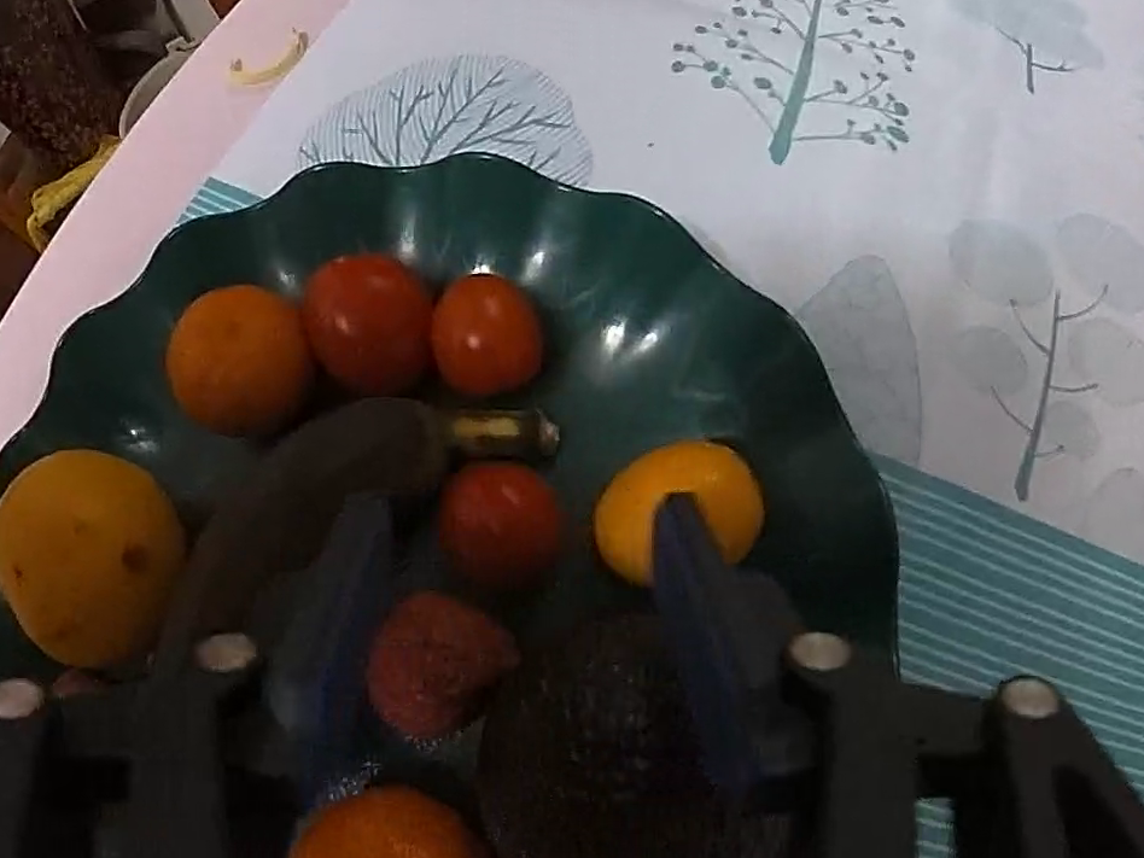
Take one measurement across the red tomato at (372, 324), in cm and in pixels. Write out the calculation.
Physical span ≈ 3.1 cm
Edge pixels: (304, 324), (430, 324)
Span in the image = 430 − 304 = 126 px
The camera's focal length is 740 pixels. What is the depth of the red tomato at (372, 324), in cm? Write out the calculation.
Depth = focal length × physical span / span in the image = 740 × 3.1 / 126 = 18.2 cm
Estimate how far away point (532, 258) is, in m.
0.188
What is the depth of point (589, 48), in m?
0.242
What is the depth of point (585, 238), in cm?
18.4
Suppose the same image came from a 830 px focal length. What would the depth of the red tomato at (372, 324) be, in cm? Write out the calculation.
Depth = focal length × physical span / span in the image = 830 × 3.1 / 126 = 20.4 cm
